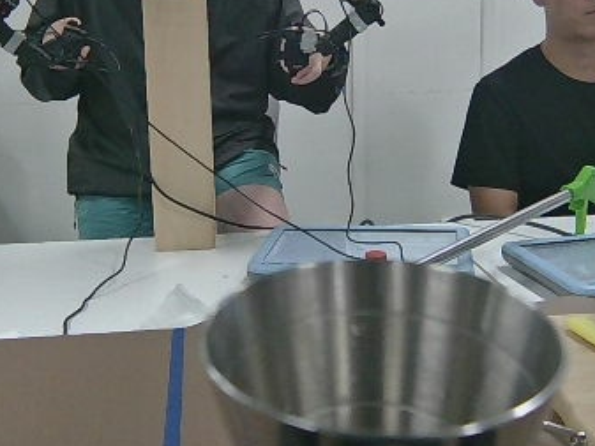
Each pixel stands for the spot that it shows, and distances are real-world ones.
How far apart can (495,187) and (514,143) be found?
0.10 m

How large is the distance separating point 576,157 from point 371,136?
3.471 ft

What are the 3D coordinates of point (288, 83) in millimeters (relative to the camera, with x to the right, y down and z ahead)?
(-18, -282, 1644)

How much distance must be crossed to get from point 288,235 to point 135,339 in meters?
0.60

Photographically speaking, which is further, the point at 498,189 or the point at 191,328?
the point at 498,189

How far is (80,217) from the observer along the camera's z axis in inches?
64.57

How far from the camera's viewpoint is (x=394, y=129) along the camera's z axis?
2.62 m

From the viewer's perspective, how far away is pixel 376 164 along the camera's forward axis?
263.8 centimetres

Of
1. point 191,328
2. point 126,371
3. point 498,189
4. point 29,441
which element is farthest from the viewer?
point 498,189

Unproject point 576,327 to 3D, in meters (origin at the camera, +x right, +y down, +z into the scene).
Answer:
(0.201, 0.075, 0.599)

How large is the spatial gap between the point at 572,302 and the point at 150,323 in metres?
0.41

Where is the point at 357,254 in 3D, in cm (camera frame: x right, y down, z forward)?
(8.2, 4.3, 112.7)

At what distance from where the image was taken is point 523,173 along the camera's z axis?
164.4 cm

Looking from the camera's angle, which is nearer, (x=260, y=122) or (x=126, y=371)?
(x=126, y=371)

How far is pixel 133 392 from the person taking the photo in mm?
566

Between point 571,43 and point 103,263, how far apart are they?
3.320 ft

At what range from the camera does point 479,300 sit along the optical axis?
0.27 m

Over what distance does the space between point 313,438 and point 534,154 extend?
4.940 ft

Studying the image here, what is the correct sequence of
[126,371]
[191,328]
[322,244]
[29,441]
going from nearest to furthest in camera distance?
1. [29,441]
2. [126,371]
3. [191,328]
4. [322,244]

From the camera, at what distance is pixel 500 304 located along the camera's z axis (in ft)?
0.88

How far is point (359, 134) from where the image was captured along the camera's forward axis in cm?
260.8

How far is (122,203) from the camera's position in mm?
1600

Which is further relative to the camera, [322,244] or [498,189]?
[498,189]
